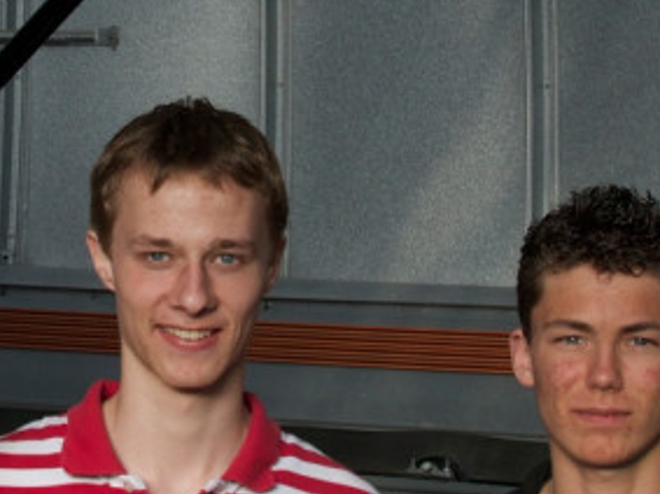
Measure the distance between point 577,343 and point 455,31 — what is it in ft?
13.7

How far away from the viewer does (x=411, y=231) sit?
21.3ft

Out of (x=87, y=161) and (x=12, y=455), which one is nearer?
(x=12, y=455)

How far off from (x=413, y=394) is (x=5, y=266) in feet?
5.56

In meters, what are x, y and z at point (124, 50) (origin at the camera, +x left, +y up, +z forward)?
(0.85, 0.81, 6.58)

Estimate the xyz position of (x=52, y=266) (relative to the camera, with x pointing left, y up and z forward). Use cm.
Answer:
(112, -8, 642)

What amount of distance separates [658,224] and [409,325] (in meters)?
3.44

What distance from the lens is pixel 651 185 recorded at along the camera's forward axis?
6329 mm

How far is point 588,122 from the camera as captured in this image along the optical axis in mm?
6444

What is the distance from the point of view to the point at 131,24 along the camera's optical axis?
6.61 metres

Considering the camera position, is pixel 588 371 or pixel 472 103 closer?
pixel 588 371

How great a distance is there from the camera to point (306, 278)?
635 cm

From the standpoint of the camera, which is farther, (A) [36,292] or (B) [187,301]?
(A) [36,292]

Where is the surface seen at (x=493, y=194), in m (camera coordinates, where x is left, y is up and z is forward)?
(-0.65, 0.21, 6.52)

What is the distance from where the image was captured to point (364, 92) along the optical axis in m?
6.57

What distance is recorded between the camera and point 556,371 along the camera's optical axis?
8.32 feet

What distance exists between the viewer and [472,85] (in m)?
6.59

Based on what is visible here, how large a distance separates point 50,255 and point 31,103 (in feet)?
2.11

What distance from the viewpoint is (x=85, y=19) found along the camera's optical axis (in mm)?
6562

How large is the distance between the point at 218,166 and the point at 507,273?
4026 millimetres

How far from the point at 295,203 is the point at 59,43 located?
1.18m
